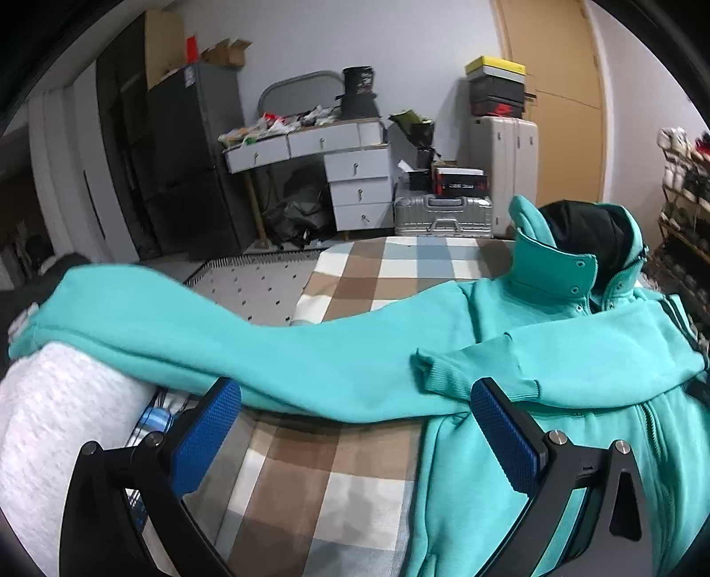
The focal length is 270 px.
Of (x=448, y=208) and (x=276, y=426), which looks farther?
(x=448, y=208)

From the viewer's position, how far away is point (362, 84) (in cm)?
101.1

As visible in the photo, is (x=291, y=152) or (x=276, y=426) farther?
(x=291, y=152)

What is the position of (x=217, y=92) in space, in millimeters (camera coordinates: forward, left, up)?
(1135, 845, 1298)

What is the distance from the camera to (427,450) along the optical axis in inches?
7.14

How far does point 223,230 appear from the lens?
1.537 meters

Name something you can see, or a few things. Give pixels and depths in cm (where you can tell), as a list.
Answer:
- grey drawer desk (337, 169): 127.0 cm
- wooden door (559, 98)
- white suitcase (506, 156): 103.1 cm
- silver suitcase (444, 213): 108.7 cm
- large teal zip hoodie (555, 355): 22.3 cm

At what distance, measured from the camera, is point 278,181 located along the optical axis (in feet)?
5.556

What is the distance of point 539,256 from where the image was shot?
0.922 ft

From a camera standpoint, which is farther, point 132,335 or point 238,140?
point 238,140

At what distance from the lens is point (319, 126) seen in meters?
1.149

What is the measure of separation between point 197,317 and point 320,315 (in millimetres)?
171

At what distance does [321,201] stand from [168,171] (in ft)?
3.547

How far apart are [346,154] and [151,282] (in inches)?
49.77

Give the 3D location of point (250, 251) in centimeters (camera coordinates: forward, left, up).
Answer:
(165.9, 67.1, 33.1)

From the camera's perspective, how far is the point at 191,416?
2.98 inches

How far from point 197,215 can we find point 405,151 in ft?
4.497

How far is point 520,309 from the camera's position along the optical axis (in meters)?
0.298
